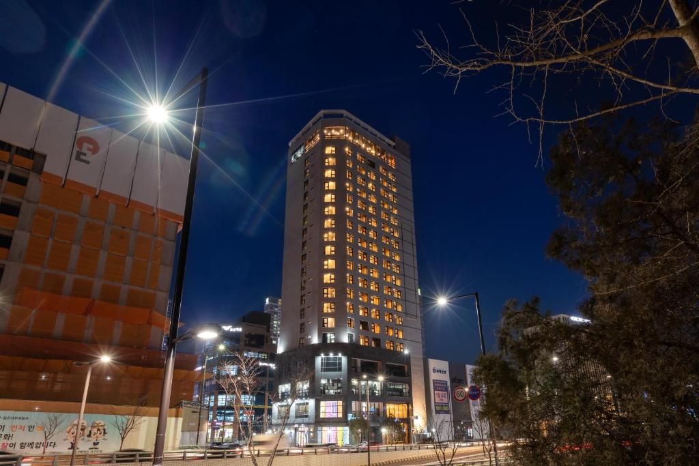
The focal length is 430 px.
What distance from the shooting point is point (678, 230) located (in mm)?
12562

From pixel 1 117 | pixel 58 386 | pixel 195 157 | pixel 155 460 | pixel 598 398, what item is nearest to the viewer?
pixel 155 460

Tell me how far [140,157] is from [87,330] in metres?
24.8

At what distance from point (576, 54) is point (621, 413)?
44.8ft

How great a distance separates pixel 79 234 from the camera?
53031 millimetres

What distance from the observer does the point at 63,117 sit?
5628cm

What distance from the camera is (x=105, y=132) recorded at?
193 ft

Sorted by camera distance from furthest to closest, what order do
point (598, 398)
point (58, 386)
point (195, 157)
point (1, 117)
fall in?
point (1, 117)
point (58, 386)
point (598, 398)
point (195, 157)

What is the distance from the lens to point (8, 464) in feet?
71.3

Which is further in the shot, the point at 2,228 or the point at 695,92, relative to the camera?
the point at 2,228

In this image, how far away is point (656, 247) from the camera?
48.5 feet

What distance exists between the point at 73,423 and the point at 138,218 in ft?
88.9

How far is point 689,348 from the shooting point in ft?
37.8

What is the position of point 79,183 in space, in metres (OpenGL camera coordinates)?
(-34.59, 6.30, -54.69)

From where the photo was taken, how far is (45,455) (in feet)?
79.2

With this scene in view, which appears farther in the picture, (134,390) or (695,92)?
(134,390)

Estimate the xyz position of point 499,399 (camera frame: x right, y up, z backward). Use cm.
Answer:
(663, -737, -1888)

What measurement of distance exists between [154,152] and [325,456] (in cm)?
4811

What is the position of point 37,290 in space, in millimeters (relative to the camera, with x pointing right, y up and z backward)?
(-35296, -6495, -48344)

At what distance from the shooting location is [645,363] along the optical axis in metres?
11.8

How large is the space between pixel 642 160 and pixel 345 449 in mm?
38750

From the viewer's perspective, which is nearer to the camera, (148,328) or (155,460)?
(155,460)

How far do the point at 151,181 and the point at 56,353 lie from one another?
84.5 ft
